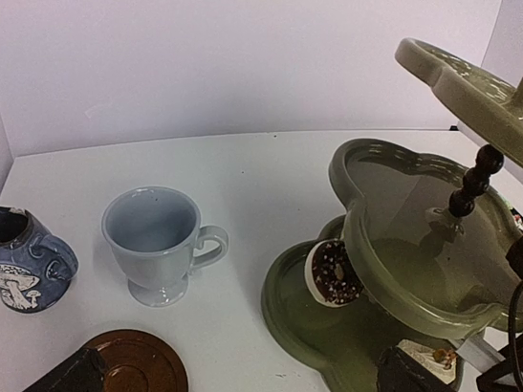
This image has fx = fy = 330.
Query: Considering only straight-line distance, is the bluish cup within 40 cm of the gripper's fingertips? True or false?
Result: True
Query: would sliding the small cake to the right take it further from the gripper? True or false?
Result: True
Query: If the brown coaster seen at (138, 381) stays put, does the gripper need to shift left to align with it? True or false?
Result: True
